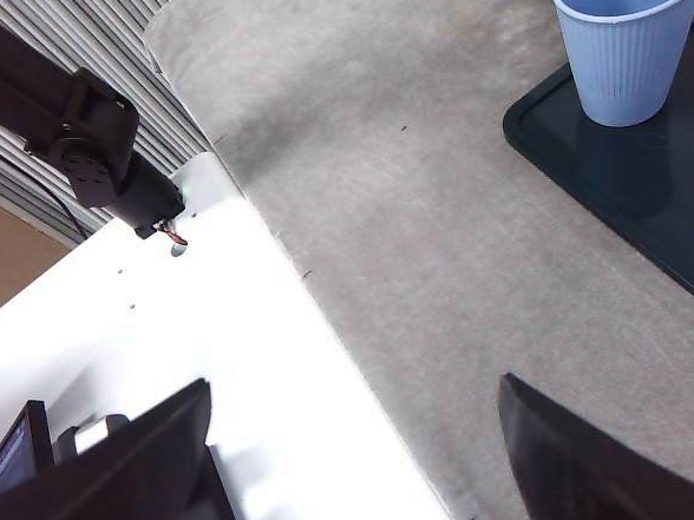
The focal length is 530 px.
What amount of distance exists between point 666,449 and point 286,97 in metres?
0.459

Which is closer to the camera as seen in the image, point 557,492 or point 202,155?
point 557,492

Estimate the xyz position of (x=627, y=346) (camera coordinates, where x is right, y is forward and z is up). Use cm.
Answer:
(16.7, 31.6, -5.1)

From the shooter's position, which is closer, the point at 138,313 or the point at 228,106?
the point at 138,313

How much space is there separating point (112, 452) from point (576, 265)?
12.87 inches

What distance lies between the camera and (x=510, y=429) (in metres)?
0.112

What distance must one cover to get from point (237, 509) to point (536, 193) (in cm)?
31.0

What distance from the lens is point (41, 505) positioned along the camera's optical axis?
7.3 cm

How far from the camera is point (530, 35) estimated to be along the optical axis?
18.17 inches

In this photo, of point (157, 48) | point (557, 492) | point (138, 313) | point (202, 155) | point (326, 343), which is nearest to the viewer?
point (557, 492)

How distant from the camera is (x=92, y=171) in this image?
1.462 feet

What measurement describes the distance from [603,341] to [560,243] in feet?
0.243

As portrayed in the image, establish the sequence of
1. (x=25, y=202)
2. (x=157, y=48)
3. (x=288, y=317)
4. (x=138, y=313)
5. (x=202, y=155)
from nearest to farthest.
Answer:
(x=288, y=317)
(x=138, y=313)
(x=202, y=155)
(x=157, y=48)
(x=25, y=202)

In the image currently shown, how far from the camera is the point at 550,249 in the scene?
365 millimetres

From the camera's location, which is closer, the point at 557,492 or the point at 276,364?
the point at 557,492

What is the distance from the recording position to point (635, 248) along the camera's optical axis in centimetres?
34.0

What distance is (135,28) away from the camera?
4.162 ft

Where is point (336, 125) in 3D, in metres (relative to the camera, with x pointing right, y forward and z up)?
(-0.010, 0.513, 0.129)

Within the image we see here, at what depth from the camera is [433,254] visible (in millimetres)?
402

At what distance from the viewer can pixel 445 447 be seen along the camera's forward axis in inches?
13.11

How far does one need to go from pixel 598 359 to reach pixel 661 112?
0.185 metres

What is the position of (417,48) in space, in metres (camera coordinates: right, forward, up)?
(0.068, 0.515, 0.203)

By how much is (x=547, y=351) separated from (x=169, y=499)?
0.928ft
